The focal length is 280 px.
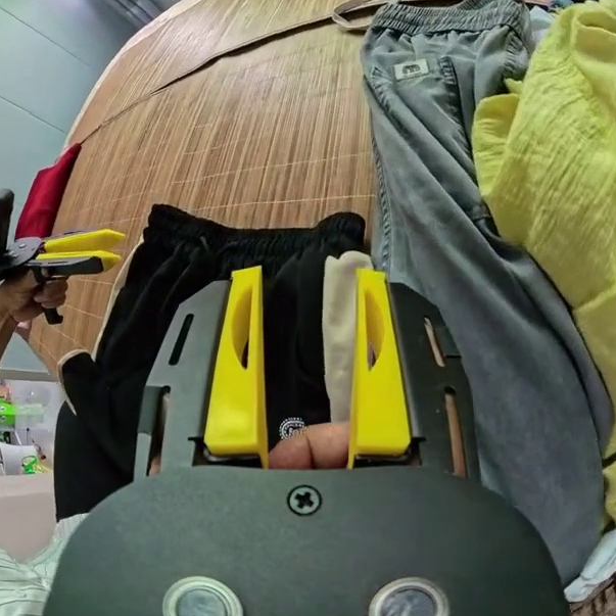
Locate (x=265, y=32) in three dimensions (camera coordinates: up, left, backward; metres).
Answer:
(0.659, 0.107, -0.479)

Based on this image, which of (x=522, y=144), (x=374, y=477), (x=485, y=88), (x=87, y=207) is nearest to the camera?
(x=374, y=477)

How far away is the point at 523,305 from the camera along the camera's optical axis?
0.16 metres

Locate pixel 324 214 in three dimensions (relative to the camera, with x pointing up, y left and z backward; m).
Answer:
(0.123, -0.021, -0.358)

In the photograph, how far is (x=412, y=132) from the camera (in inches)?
8.36

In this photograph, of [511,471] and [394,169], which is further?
[394,169]

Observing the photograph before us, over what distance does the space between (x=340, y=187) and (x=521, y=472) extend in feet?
1.20

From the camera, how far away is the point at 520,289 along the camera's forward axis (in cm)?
16.2

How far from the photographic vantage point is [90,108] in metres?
0.97

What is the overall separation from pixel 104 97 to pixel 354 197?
1446 millimetres

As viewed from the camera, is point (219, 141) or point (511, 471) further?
point (219, 141)

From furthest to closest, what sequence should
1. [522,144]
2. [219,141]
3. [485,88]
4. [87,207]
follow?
[87,207] → [219,141] → [485,88] → [522,144]

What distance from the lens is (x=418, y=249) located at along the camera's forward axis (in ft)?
0.75

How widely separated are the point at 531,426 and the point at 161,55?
1382 mm

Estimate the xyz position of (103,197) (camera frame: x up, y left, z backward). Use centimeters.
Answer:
(29.5, 57.4, -63.5)

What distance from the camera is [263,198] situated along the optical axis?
0.40 meters

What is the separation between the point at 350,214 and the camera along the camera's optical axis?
332mm

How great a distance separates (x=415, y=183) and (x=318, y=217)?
16.6 cm

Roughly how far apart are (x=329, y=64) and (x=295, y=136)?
17.4 cm

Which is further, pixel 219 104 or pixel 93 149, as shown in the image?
pixel 93 149

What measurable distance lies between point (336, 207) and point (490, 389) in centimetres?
27.5

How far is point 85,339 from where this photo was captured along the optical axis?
0.55m

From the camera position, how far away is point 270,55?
0.46 metres
